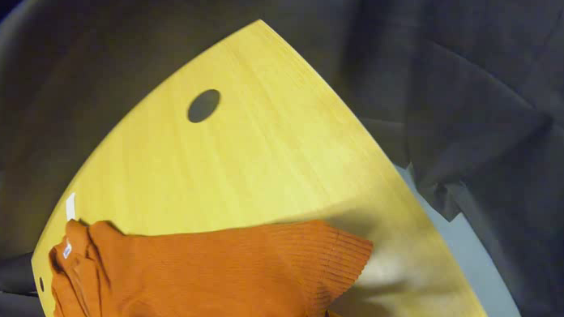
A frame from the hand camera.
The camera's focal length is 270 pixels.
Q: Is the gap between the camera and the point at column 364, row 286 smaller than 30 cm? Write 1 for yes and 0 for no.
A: 1
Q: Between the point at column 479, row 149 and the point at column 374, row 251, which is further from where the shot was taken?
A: The point at column 479, row 149
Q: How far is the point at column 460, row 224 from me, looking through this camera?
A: About 68.0 cm
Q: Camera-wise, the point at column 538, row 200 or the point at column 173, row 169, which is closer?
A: The point at column 173, row 169
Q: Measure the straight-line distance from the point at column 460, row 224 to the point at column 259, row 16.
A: About 85.8 cm
